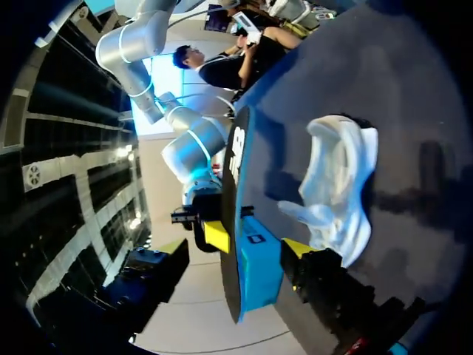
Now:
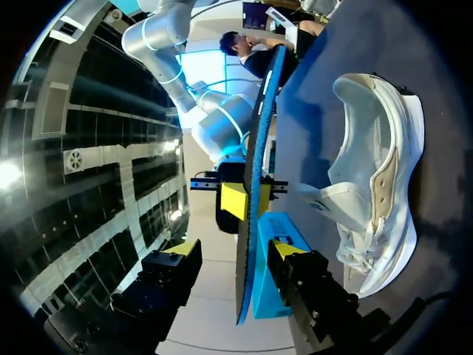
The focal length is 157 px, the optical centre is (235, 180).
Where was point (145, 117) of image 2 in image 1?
[99, 124]
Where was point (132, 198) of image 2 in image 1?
[91, 211]
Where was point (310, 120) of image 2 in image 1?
[272, 132]
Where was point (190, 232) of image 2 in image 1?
[155, 239]
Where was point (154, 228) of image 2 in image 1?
[116, 240]
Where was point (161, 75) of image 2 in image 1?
[131, 88]
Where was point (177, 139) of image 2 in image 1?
[129, 144]
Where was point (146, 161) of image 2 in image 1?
[101, 170]
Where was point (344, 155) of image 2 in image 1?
[311, 176]
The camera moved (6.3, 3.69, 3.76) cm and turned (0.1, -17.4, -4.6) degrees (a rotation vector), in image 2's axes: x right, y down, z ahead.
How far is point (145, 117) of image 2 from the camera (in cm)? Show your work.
Same point in image 1: (99, 124)
Lens distortion: too large to triangulate
Depth by eye ≈ 414.9 cm
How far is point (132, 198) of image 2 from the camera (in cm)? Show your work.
Same point in image 1: (91, 211)
Lens distortion: too large to triangulate
Depth by eye ≈ 388.2 cm
